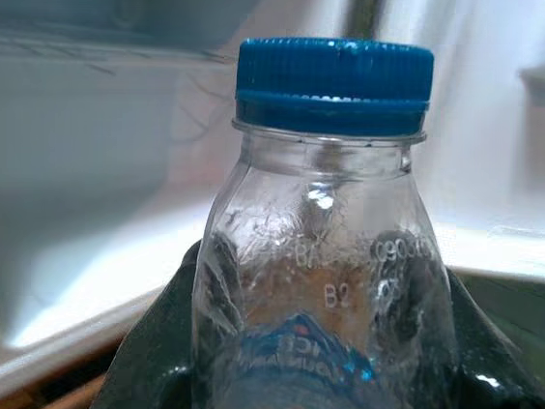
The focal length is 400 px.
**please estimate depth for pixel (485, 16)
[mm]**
377 mm

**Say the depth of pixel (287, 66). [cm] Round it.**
6 cm

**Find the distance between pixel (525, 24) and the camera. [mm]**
377 mm

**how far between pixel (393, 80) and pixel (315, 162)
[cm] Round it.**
2 cm

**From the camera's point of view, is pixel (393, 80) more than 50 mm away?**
yes

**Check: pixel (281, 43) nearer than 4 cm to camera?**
no

